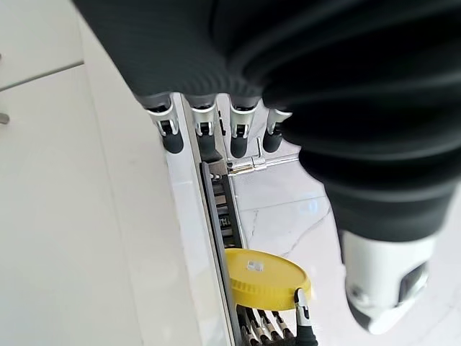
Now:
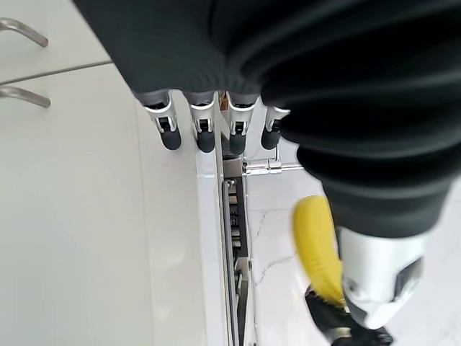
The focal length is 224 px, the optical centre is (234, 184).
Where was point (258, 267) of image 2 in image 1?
hidden
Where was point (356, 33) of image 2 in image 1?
on the gripper
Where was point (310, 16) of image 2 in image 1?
on the gripper
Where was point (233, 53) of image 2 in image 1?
on the gripper
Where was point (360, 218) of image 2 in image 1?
on the gripper
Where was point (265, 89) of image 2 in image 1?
on the gripper
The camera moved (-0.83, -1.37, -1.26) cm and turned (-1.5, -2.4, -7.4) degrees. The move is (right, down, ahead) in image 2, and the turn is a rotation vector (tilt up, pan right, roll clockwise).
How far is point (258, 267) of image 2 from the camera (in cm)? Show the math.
In image 1: hidden, so can't triangulate
Depth ≈ 75.9 cm
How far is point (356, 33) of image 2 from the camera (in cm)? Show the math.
In image 1: it moves with the camera, so can't triangulate
Depth ≈ 4.5 cm
